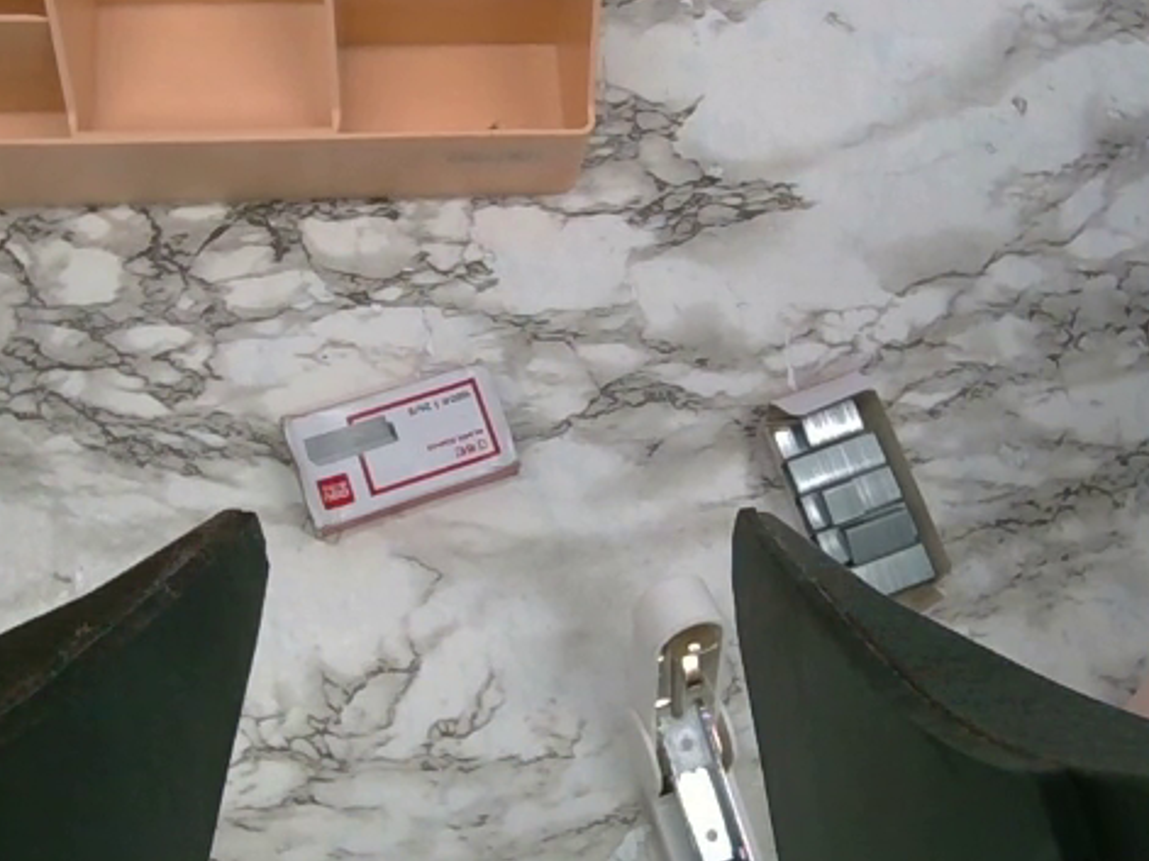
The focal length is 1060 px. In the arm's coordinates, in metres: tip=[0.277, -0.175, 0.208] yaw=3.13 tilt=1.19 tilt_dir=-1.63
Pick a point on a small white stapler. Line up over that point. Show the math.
Small white stapler: pixel (698, 767)
Spot straight below the gripper: (438, 653)
Error right in the image: about 0.077 m
Error up in the image: about -0.034 m
Image right, in the arm's axes = (cos(yaw), sin(yaw)) = (cos(3.13), sin(3.13)) = (-1.000, 0.012)
Image up, in the arm's axes = (-sin(yaw), cos(yaw)) = (-0.012, -1.000)
Move = error right * image right + error up * image up = 0.077 * (-1.000, 0.012) + (-0.034) * (-0.012, -1.000) = (-0.077, 0.035) m
Goal = tip + move = (0.277, -0.175) + (-0.077, 0.035) = (0.200, -0.140) m
Length of the move = sqrt((-0.077)^2 + 0.035^2) = 0.085 m
Already lined up (within 0.02 m)? 0.085 >= 0.02, so no
